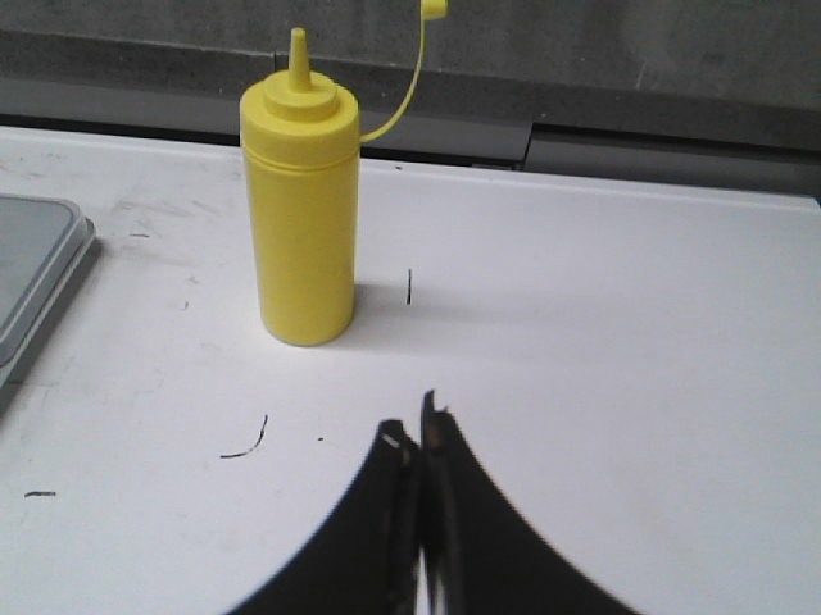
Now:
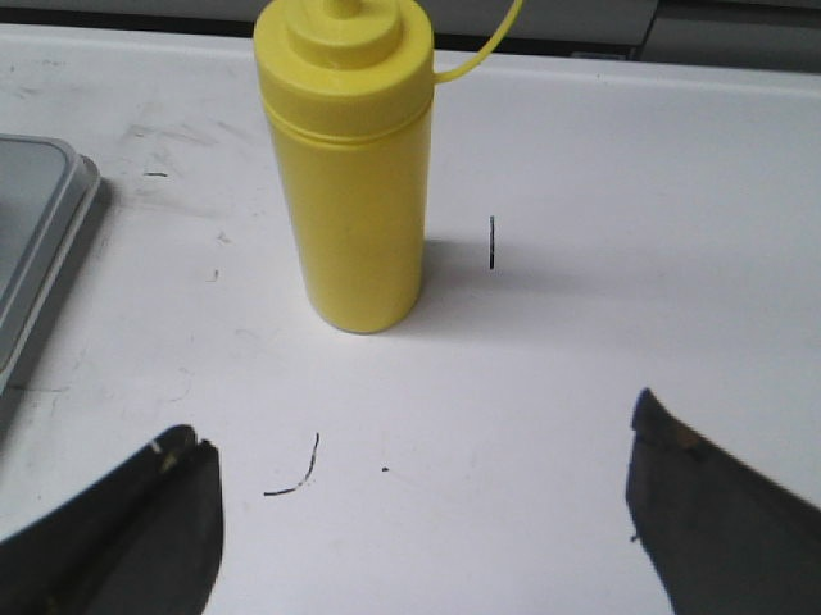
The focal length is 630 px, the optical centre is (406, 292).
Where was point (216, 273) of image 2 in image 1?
[186, 304]
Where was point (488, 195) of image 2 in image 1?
[405, 255]
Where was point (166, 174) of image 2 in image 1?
[147, 235]
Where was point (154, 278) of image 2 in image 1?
[135, 307]
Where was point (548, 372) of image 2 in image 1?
[450, 374]
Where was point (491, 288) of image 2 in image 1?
[408, 317]
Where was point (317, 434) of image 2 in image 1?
[266, 416]
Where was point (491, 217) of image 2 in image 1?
[409, 269]
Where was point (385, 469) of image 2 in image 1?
[321, 439]
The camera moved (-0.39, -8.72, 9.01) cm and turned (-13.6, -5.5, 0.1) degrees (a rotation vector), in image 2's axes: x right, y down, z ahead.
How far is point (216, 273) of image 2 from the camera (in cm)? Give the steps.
Match in image 1: (186, 304)
Lens distortion: small
Without the rotation = (186, 304) rotated by (13.6, 5.5, -0.1) degrees = (248, 154)
Disparity in y = 154 − 273 = -119 px
Pixels from centre = 154 − 292 = -138 px
Depth = (focal length × move down − pixels from centre × move ahead) / disparity = (630 × (-8.72) − (-138) × 9.01) / (-119) = (-5493.6 − (-1243.38)) / (-119) = -4250.22 / (-119) = 35.7 cm
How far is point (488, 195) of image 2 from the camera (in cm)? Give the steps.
Match in image 1: (405, 255)
Lens distortion: small
Without the rotation = (405, 255) rotated by (13.6, 5.5, -0.1) degrees = (467, 99)
Disparity in y = 99 − 195 = -96 px
Pixels from centre = 99 − 292 = -193 px
Depth = (focal length × move down − pixels from centre × move ahead) / disparity = (630 × (-8.72) − (-193) × 9.01) / (-96) = (-5493.6 − (-1738.93)) / (-96) = -3754.67 / (-96) = 39.1 cm
